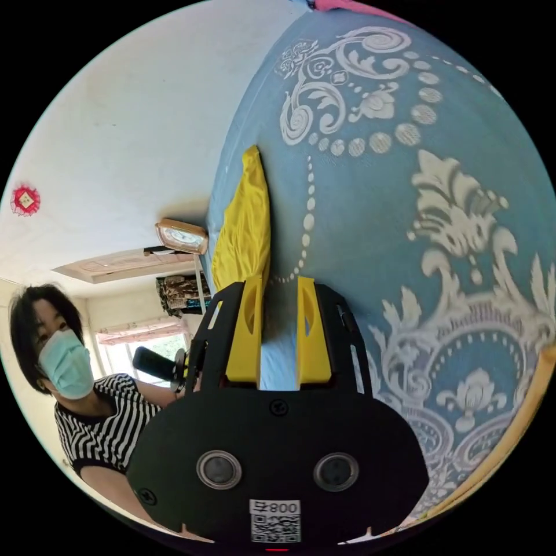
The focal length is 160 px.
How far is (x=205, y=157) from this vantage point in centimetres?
52.8

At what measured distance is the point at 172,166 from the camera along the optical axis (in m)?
0.50

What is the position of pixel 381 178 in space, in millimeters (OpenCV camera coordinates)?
(82, -84, 100)

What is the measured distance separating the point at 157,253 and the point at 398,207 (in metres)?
1.81

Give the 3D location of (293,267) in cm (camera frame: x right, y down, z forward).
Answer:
(2.0, -2.3, 23.8)

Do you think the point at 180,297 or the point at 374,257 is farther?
the point at 180,297

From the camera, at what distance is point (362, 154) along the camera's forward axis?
0.349 feet

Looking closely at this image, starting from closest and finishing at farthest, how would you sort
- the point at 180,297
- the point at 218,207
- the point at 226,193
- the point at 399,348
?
the point at 399,348 → the point at 226,193 → the point at 218,207 → the point at 180,297

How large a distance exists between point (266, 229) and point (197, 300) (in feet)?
9.19

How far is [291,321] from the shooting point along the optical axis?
0.885ft

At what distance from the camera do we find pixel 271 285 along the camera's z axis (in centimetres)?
31.3

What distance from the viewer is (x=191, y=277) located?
8.310 feet

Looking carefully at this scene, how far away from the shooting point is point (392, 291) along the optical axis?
113 millimetres

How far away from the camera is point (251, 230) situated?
1.101 ft

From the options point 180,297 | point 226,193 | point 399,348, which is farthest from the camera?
point 180,297

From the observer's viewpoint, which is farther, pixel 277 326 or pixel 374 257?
pixel 277 326

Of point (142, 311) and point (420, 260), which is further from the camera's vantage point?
point (142, 311)

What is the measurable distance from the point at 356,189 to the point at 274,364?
37.9 cm

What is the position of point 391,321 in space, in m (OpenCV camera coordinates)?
(0.094, 0.033, 0.116)

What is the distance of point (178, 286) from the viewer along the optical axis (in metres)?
2.34

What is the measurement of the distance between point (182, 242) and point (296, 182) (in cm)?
125.3

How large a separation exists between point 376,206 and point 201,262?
1450 millimetres

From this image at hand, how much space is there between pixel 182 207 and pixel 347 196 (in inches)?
40.70
